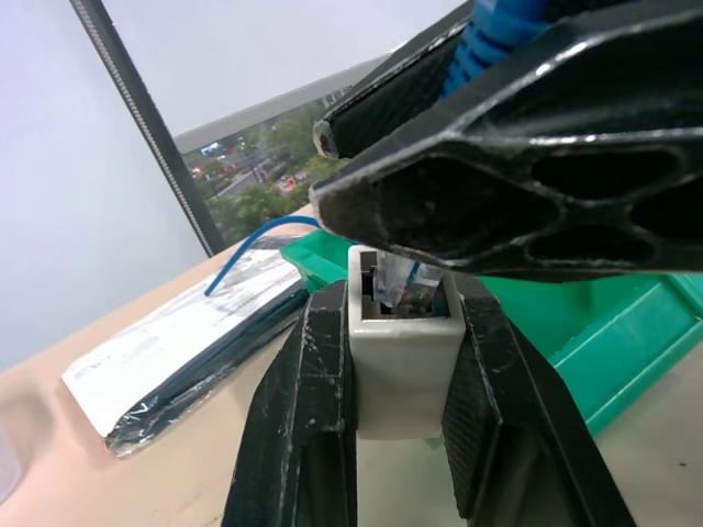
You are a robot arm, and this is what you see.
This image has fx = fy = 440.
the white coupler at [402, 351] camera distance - 3 in.
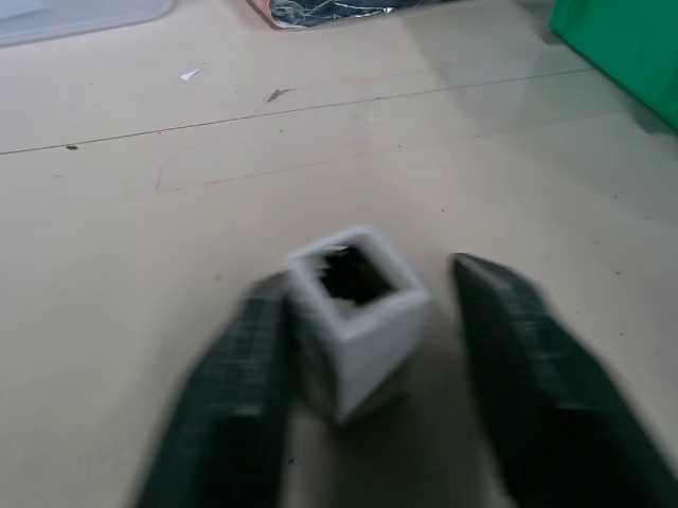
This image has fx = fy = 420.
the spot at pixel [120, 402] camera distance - 4 in.
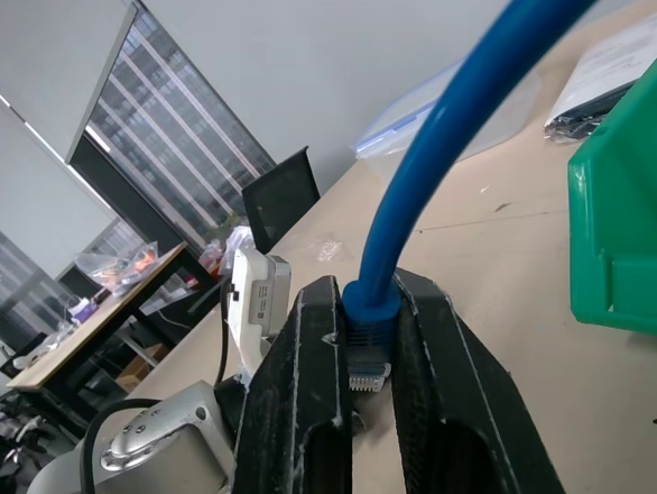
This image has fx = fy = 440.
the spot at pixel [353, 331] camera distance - 3 in.
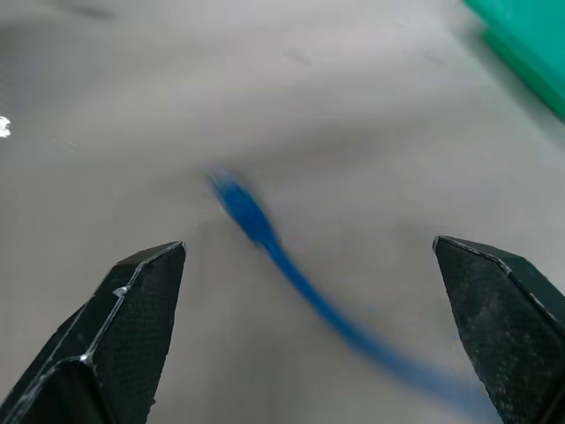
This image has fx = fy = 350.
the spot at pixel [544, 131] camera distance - 6 in.
